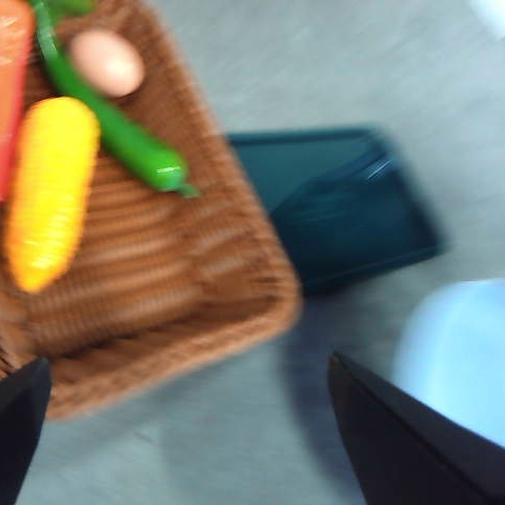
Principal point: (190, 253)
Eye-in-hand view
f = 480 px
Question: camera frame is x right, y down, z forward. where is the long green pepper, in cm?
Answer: -5.1, -9.0, 35.3

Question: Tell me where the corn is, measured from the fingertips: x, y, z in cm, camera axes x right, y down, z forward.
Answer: -8.4, -6.8, 16.5

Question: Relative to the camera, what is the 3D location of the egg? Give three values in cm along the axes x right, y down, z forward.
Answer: -6.4, -14.8, 36.7

